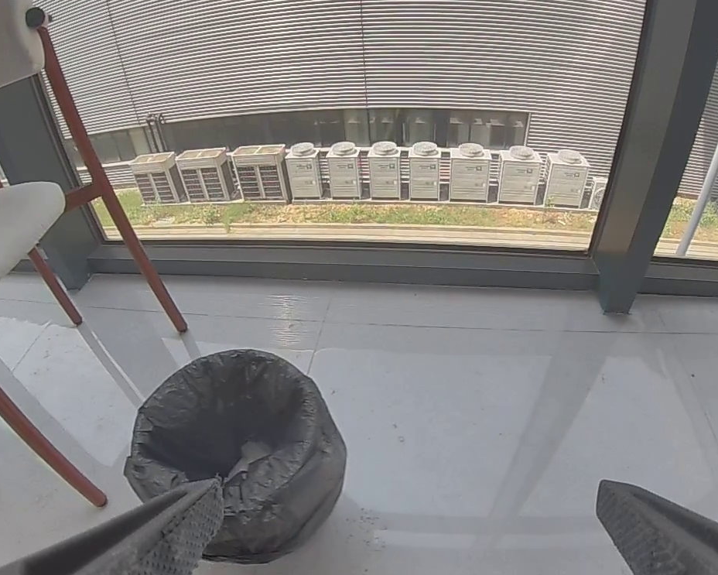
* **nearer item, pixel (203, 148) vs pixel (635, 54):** Pixel (635, 54).
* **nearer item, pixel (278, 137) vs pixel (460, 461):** Pixel (460, 461).
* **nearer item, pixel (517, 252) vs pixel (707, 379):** Pixel (707, 379).
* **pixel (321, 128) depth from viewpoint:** 33 inches.
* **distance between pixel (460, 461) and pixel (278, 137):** 29 inches.
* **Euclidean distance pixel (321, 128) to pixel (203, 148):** 12 inches.
